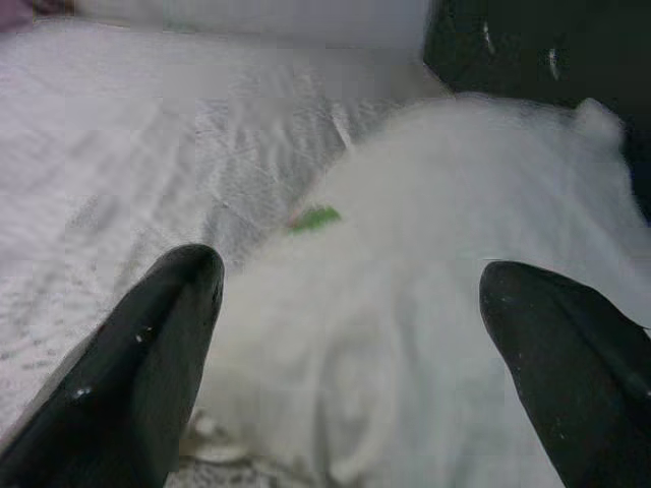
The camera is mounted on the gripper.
<question>What's the camera depth reading for pixel [454, 289]?</question>
<answer>roughly 0.224 meters</answer>
<question>what is distance of pixel [139, 156] to the camera</question>
<answer>roughly 0.583 meters</answer>
<question>Work out how far pixel [588, 191] is from the camera's viewpoint.</question>
<answer>roughly 0.302 meters</answer>
<question>How far away does pixel [316, 282] sit from the point where this was shot?</question>
<answer>roughly 0.247 meters</answer>
<question>Is pixel [449, 224] in excess of 0.3 meters from the lens? Write 1 for yes and 0 for no.</question>
<answer>0</answer>
<question>Pick the nearer of pixel [289, 231] and pixel [73, 299].</question>
<answer>pixel [289, 231]</answer>
<question>Next, the distance between pixel [449, 224] and pixel [316, 282].</question>
<answer>roughly 0.092 meters</answer>
